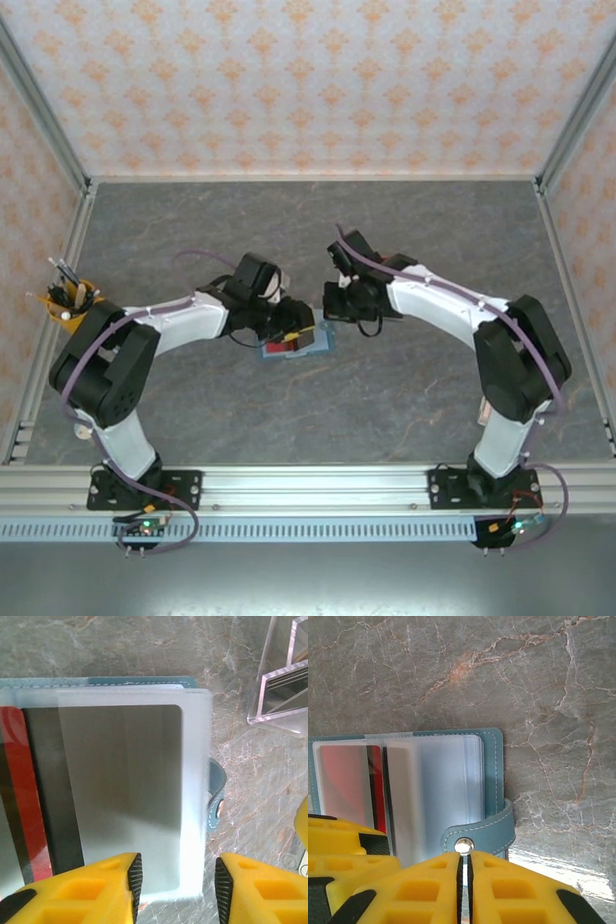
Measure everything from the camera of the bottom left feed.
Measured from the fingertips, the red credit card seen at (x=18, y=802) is 2.3 inches away.
